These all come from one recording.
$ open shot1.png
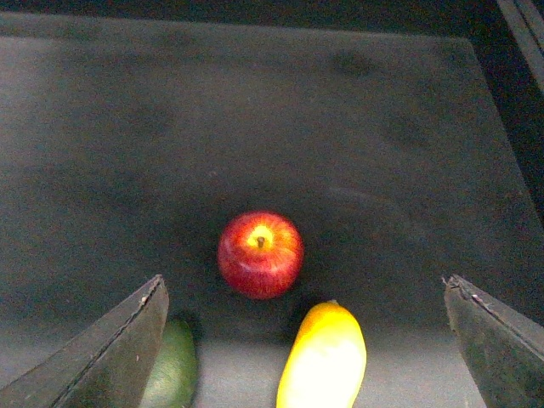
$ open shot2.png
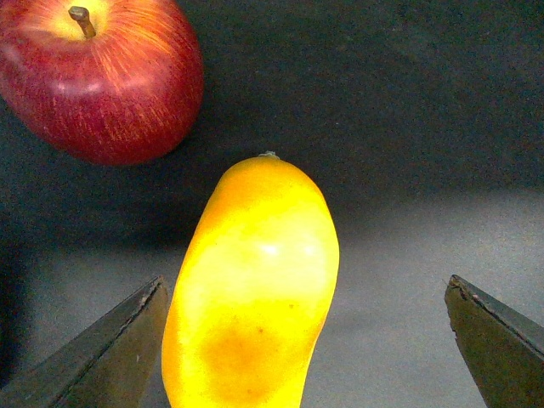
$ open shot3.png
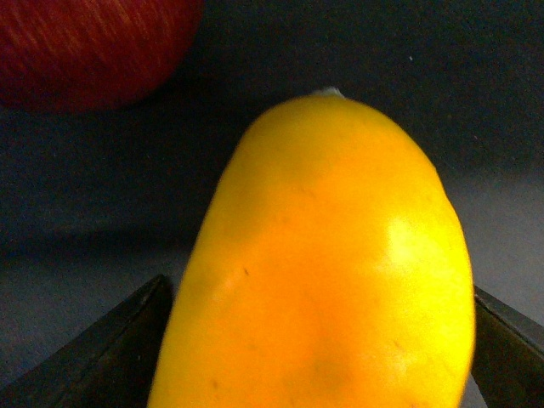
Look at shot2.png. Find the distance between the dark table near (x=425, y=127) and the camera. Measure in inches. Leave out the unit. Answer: 7.6
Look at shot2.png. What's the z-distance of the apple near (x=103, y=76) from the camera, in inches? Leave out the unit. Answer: 4.4
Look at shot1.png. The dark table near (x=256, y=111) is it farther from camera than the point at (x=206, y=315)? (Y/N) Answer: Y
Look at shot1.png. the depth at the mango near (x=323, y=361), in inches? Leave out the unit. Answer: 9.9
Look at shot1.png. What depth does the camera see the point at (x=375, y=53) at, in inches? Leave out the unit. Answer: 20.1
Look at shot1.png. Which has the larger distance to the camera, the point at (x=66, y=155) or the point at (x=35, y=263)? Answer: point at (x=66, y=155)
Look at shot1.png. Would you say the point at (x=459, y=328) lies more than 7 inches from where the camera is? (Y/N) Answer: N
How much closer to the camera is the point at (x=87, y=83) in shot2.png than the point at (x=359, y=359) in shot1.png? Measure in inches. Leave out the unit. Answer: 5.8
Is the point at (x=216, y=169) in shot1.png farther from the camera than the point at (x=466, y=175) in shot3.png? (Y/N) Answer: Y
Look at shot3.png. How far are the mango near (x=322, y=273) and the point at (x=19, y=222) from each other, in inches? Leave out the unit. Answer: 3.9
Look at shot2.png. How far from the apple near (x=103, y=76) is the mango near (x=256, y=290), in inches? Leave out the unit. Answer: 3.4
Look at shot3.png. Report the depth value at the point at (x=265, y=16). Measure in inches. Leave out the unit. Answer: 4.8
